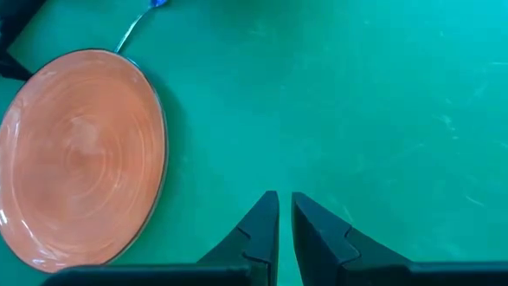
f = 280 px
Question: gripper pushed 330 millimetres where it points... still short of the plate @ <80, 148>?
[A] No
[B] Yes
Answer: [A]

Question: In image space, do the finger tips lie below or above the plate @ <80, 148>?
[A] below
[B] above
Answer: [A]

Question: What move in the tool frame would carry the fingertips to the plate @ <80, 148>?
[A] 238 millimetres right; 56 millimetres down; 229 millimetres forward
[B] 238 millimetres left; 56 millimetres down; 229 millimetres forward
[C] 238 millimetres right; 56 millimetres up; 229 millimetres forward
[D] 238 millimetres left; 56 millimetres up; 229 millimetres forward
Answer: [B]

